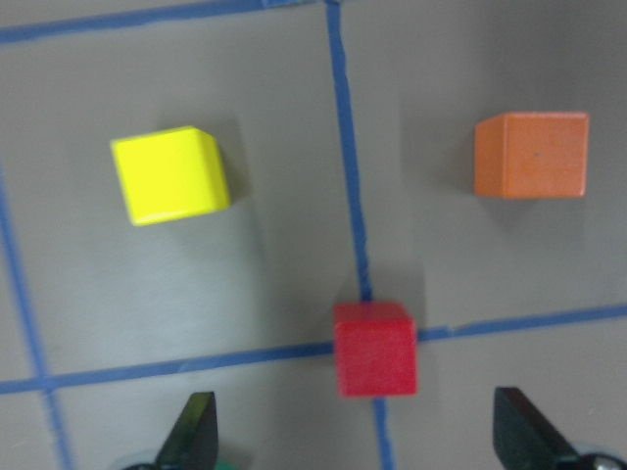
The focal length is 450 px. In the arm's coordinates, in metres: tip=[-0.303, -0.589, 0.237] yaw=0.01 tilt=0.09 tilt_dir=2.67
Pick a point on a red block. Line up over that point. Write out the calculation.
Red block: pixel (375, 332)
Where the gripper would land: (355, 296)
Error right in the picture ≈ 0.013 m
Error up in the picture ≈ -0.014 m
Picture right, in the arm's axes = (cos(yaw), sin(yaw)) = (cos(0.01), sin(0.01)) = (1.000, 0.010)
Picture up, in the arm's axes = (-sin(yaw), cos(yaw)) = (-0.010, 1.000)
Move = error right × picture right + error up × picture up = 0.013 × (1.000, 0.010) + (-0.014) × (-0.010, 1.000) = (0.013, -0.014) m
Target = tip + move = (-0.303, -0.589) + (0.013, -0.014) = (-0.290, -0.603) m
Length of the move = √(0.013² + (-0.014)²) = 0.019 m
Lined up before the move (within 0.02 m)? 0.019 < 0.02, so yes
